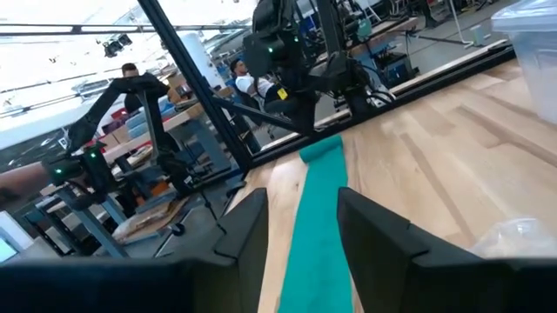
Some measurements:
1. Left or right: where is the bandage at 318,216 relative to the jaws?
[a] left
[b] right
[b]
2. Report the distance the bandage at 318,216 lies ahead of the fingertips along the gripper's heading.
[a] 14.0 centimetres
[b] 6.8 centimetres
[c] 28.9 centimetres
[c]
